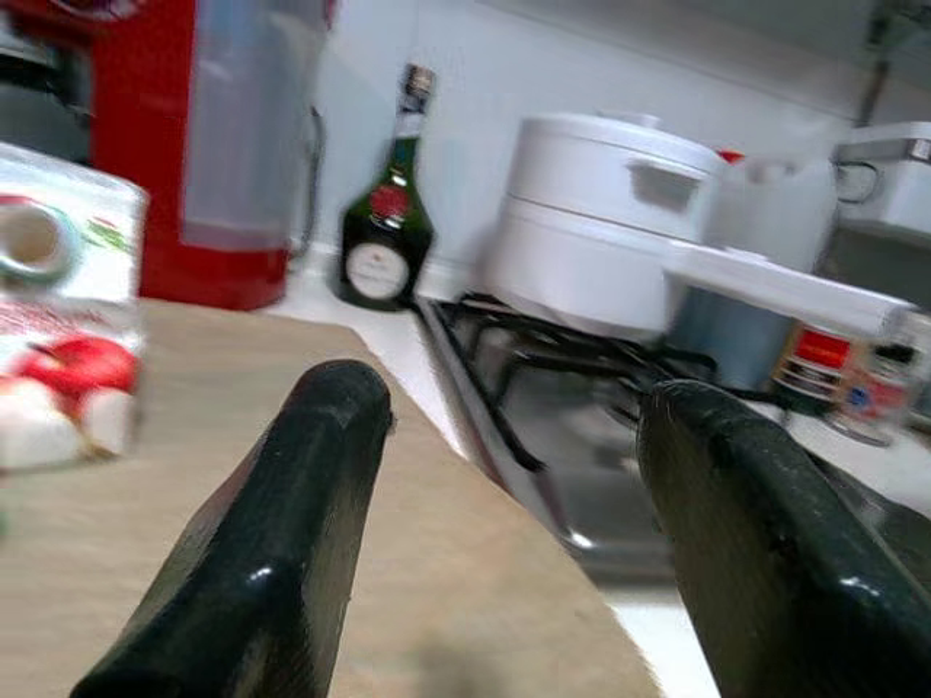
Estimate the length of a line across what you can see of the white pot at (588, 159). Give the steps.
Physical size ≈ 17.9 cm
Edges: (517, 142), (715, 190)
Size in the image = √((715 − 517)² + (190 − 142)²) = 204 px
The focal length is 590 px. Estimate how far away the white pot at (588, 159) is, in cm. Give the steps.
Depth = focal length × physical size / size in the image = 590 × 17.9 / 204 = 51.8 cm
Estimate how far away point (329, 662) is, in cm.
7.2
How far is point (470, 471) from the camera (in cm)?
30.9
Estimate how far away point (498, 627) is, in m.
0.197
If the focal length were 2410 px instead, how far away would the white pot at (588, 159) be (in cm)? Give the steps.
Depth = focal length × physical size / size in the image = 2410 × 17.9 / 204 = 211.5 cm
